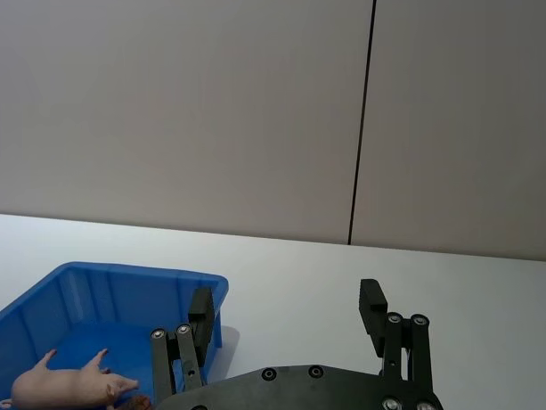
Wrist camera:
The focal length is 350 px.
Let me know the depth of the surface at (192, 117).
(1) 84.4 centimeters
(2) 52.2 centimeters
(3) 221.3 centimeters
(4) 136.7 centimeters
2
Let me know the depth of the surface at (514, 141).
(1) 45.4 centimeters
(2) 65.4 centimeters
1
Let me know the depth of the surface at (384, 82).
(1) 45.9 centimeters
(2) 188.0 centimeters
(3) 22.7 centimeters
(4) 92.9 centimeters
1
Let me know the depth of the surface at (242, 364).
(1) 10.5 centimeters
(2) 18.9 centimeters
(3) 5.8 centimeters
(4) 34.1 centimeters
4
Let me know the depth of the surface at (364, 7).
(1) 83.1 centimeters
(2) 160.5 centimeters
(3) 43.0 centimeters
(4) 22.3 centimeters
3
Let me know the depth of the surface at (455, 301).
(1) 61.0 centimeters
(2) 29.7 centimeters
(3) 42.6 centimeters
3
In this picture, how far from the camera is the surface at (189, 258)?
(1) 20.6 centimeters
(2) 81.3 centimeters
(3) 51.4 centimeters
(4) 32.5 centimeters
3
